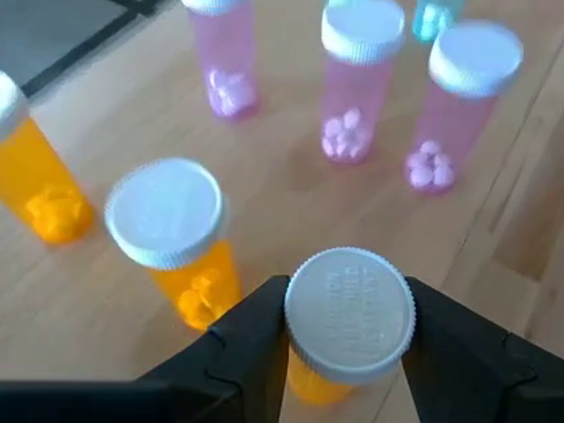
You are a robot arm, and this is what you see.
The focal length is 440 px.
Would a block dropped immediately to the image-right of the orange bottle at [348, 299] crowd the space between the orange bottle at [348, 299] and the pink bottle at [476, 54]?
[A] yes
[B] no
=> [A]
If the pink bottle at [476, 54] were knocked straight sideways toward the farther of the photo's left and right edges, which edge would it head for, right or left?
[A] right
[B] left
=> [B]
If I crop a thin strip at a time from the left side, which of the teal-green medicine bottle at [437, 0] or the orange bottle at [348, 299] stays in the picture longer?
[A] the orange bottle
[B] the teal-green medicine bottle
=> [B]
